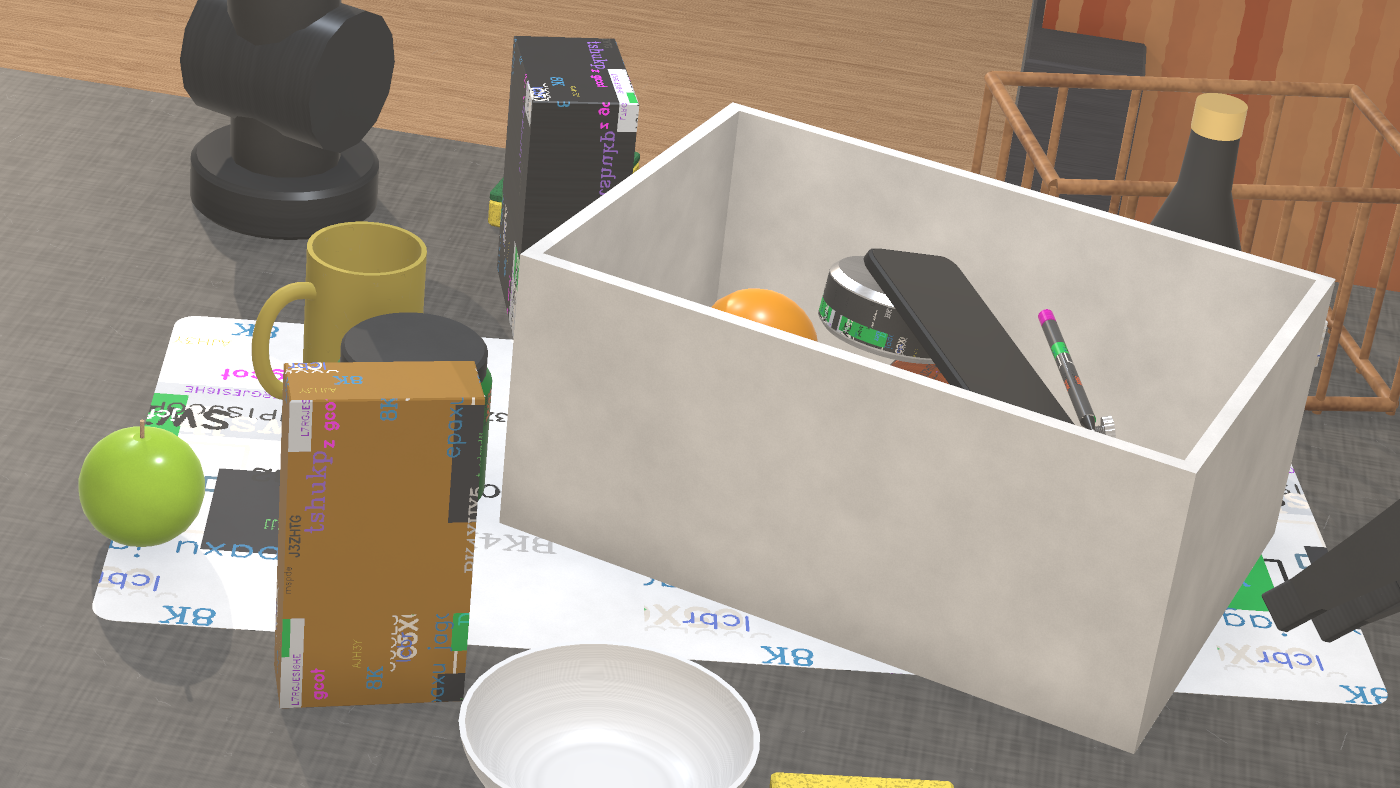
(1) Estimate depth: pixel (1042, 478). No need to be exact.
Solution: ~1.4 m.
(2) Estimate depth: the phone at (959, 329). No need to be exact.
Solution: ~1.5 m.
(3) Estimate depth: the box at (376, 531). No need to be exact.
Solution: ~1.3 m.
(4) Estimate depth: the pen at (1067, 369). No need to be exact.
Solution: ~1.5 m.
(5) Estimate depth: pixel (830, 304). No need to be exact.
Solution: ~1.6 m.
(6) Estimate depth: pixel (744, 418). No need to be exact.
Solution: ~1.4 m.
(7) Which is at less depth: pixel (1294, 565) or pixel (555, 675)?
Solution: Pixel (555, 675).
